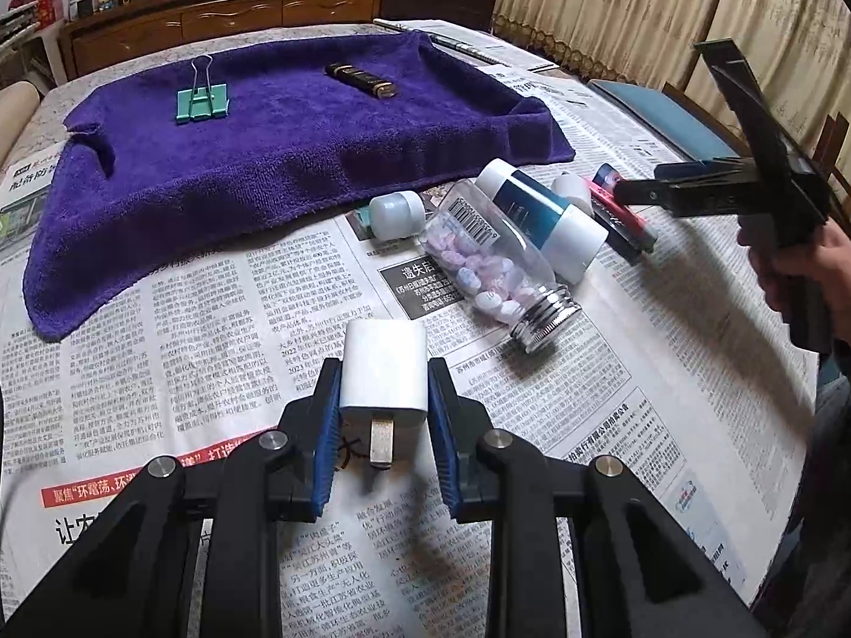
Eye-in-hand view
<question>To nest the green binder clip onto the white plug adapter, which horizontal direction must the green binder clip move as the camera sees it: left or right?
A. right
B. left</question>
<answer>A</answer>
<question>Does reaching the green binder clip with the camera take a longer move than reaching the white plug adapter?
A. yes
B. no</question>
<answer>A</answer>
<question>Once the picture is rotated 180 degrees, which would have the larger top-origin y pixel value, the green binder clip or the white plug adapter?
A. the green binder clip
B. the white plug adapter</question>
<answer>A</answer>
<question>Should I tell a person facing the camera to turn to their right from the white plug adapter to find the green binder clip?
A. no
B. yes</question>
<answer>B</answer>
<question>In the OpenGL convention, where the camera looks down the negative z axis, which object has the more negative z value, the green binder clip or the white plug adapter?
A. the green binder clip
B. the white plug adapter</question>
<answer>A</answer>
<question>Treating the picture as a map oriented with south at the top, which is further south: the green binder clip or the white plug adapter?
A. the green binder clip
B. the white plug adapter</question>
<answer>A</answer>
